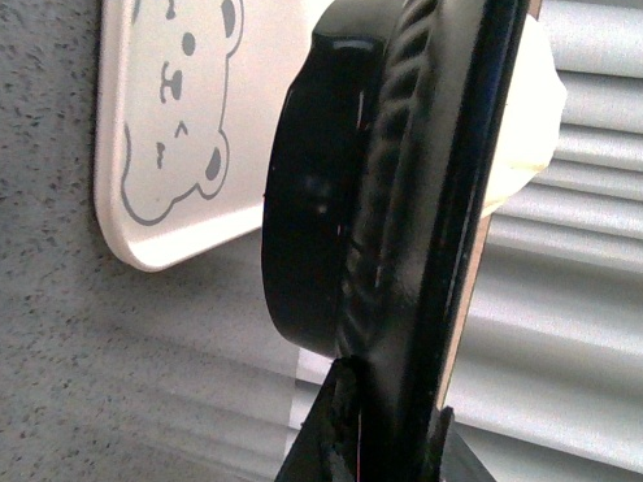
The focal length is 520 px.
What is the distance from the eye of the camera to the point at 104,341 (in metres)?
0.195

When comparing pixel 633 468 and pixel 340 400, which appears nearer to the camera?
pixel 340 400

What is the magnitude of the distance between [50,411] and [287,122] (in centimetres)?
13.1

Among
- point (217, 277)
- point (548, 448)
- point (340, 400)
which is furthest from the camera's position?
point (548, 448)

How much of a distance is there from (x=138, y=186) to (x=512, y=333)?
1.298 feet

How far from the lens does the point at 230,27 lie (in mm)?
237

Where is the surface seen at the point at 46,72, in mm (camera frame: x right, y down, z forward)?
(-77, -47, 143)

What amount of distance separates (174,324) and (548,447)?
16.56 inches

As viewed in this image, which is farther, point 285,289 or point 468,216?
point 285,289

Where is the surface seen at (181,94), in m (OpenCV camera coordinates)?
(-0.055, -0.058, 0.204)

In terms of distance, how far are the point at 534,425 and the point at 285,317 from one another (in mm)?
449

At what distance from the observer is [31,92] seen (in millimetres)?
140

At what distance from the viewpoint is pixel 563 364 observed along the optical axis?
0.488m

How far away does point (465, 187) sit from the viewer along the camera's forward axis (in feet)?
0.205

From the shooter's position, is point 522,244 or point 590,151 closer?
point 590,151

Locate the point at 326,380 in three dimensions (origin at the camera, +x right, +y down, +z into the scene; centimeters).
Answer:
(0.1, 2.5, 9.0)

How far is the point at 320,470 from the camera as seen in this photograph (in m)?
0.068

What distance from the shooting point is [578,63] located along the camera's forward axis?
41.8cm

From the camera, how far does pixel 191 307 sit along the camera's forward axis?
0.891 ft

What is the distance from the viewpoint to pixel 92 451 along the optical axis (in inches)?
7.87

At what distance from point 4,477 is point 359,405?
0.438 ft

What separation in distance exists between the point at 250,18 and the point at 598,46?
298 millimetres

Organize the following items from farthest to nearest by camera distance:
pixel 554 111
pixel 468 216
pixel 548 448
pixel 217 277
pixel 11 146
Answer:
pixel 548 448 > pixel 217 277 > pixel 11 146 > pixel 554 111 > pixel 468 216
